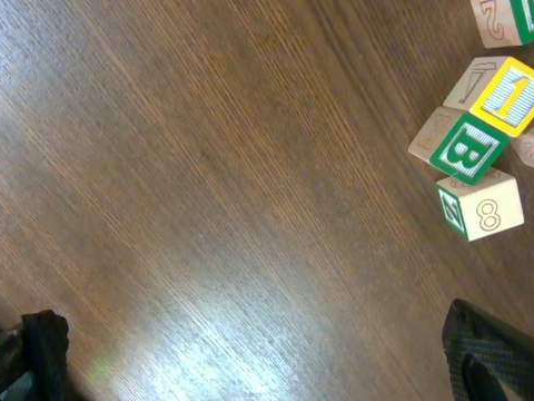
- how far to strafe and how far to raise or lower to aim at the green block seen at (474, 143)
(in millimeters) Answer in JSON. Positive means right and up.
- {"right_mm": 120, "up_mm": 18}
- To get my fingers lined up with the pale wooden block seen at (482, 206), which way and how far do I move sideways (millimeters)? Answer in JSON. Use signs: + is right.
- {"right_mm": 131}
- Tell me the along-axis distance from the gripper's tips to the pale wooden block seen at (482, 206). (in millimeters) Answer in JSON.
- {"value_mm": 105}
